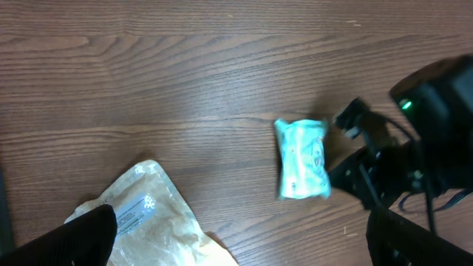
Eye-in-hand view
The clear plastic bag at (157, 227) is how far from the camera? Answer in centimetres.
32.1
